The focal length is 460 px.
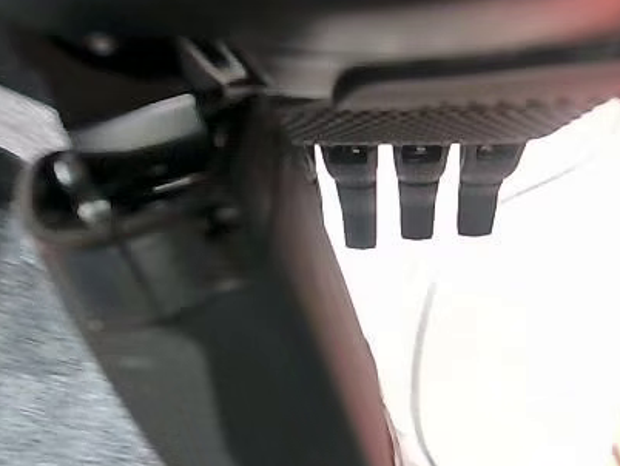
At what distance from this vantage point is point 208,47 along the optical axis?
0.178 feet

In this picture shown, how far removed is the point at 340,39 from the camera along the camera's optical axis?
2.01 inches

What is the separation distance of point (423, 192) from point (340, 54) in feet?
0.324

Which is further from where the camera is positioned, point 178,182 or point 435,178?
point 435,178

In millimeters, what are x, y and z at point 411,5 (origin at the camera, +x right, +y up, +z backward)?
(10, 22, -47)

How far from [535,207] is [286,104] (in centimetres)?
70.8

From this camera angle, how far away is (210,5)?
4.9 centimetres

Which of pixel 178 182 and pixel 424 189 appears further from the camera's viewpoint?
pixel 424 189

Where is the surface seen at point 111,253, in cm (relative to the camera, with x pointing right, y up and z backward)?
(-2.1, -0.2, -5.4)

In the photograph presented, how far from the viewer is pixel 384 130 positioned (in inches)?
2.92

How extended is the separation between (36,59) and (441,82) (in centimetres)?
4.5

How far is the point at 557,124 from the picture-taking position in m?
0.068

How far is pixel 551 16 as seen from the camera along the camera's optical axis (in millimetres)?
46

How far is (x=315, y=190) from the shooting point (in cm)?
7.5

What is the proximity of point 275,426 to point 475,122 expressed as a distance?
2.14 inches

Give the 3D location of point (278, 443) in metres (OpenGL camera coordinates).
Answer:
(-0.005, -0.031, -0.067)

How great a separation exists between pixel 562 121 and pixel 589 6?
0.080 ft

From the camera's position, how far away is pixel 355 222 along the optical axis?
15.4 cm

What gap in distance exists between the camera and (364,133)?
0.076 m

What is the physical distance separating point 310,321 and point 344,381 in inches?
0.52

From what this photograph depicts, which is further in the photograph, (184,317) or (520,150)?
(520,150)
